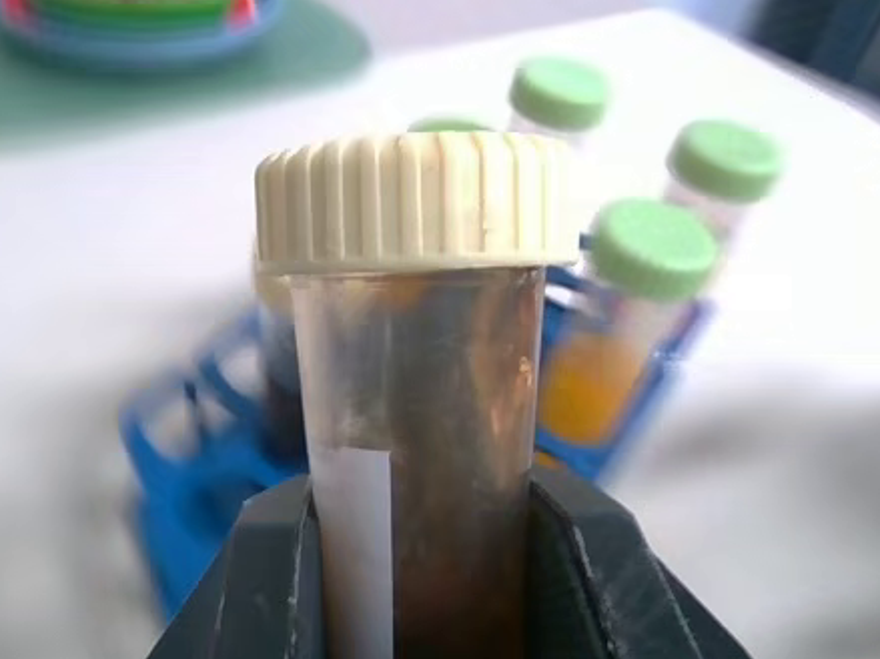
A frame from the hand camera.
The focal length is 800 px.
If a robot misplaced the cream-capped brown tube onto the green cap located at 724,159's location, which direction in the image fixes it, right or left?
[A] right
[B] left
[B] left
An arm moving in from the image's left side grabs the first object it reaches horizontally. Which is it, the cream-capped brown tube or the green cap located at 724,159?
[A] the green cap
[B] the cream-capped brown tube
[B] the cream-capped brown tube
Moving straight from the camera at a steady speed, which of the green cap located at 724,159 or the cream-capped brown tube would be reached later?
[A] the green cap
[B] the cream-capped brown tube
[A] the green cap
A gripper starting at the camera moves straight at a fixed speed. Which of the cream-capped brown tube or the green cap located at 724,159 takes less time to reach?
[A] the green cap
[B] the cream-capped brown tube
[B] the cream-capped brown tube
